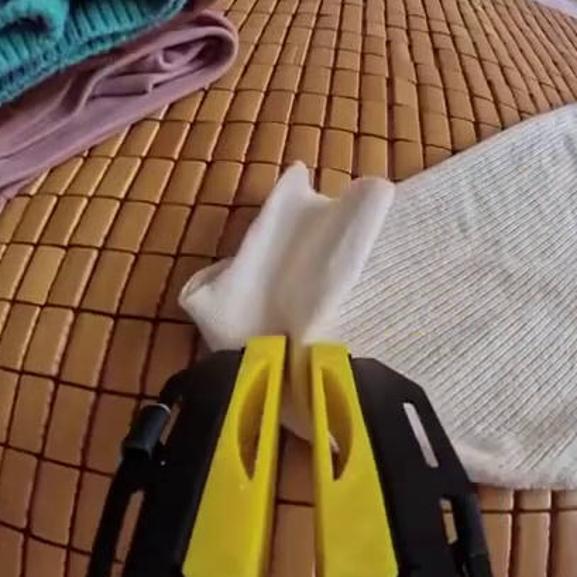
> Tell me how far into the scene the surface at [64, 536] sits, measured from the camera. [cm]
approx. 15.7 cm
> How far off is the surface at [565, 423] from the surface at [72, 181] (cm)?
approx. 35.8 cm
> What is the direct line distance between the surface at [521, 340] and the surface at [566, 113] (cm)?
approx. 28.1 cm
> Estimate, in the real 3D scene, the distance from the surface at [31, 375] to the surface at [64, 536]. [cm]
approx. 9.2 cm
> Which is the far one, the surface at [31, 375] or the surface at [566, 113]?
the surface at [566, 113]
